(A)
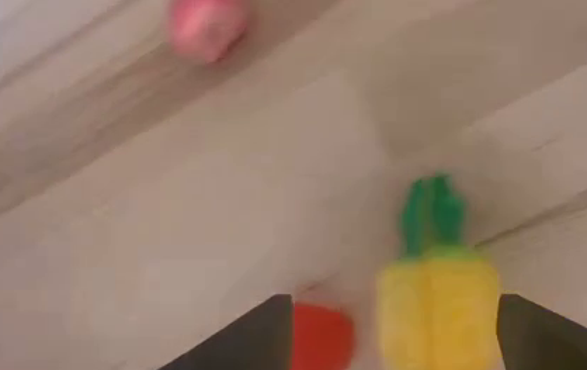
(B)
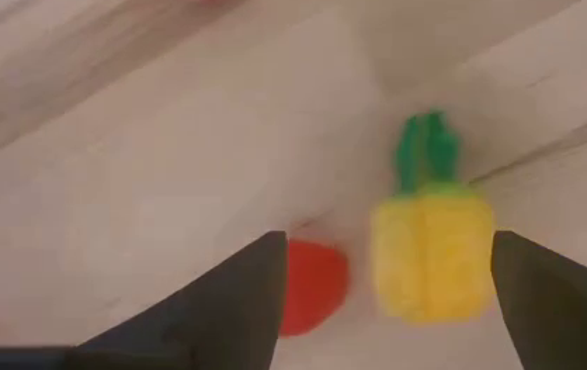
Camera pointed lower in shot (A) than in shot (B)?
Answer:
no
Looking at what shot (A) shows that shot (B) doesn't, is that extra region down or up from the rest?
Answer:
up
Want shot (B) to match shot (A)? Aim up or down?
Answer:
up
